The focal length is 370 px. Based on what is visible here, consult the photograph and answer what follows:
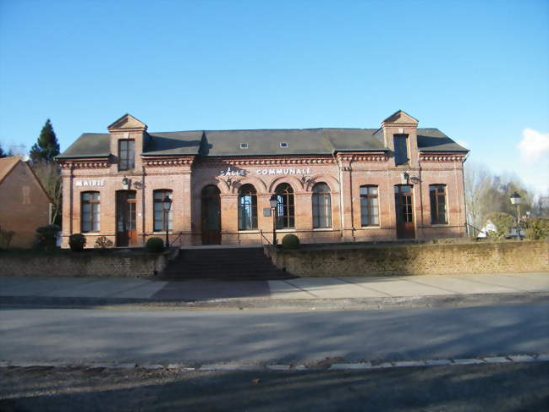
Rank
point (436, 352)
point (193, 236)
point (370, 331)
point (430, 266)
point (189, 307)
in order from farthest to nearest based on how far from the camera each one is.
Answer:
point (193, 236) > point (430, 266) > point (189, 307) > point (370, 331) > point (436, 352)

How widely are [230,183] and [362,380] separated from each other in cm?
1868

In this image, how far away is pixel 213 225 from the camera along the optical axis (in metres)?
22.4

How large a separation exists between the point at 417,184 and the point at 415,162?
1.37m

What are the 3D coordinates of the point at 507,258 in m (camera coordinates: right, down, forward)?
(10.17, 2.29, 16.28)

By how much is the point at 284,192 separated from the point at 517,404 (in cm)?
1945

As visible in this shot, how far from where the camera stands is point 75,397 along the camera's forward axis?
389 centimetres

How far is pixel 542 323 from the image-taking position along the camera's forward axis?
23.3 ft

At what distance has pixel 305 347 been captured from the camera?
18.7 feet

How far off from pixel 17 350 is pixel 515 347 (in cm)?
743

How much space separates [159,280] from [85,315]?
22.1ft

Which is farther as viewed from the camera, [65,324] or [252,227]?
[252,227]

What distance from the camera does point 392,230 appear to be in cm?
2238

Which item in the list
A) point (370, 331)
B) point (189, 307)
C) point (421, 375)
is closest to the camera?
point (421, 375)

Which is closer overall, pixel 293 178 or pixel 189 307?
pixel 189 307

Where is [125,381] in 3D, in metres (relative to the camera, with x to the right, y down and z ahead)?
(-1.73, 2.04, 4.34)

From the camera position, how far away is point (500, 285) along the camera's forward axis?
12.6 meters

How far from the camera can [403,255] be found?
15.9 metres

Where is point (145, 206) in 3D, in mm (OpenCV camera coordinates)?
(-7590, 1, 21882)

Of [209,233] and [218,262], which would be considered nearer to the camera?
[218,262]

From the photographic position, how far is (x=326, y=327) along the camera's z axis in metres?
7.04

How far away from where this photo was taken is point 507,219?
1942 cm

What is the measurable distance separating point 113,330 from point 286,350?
11.1 feet
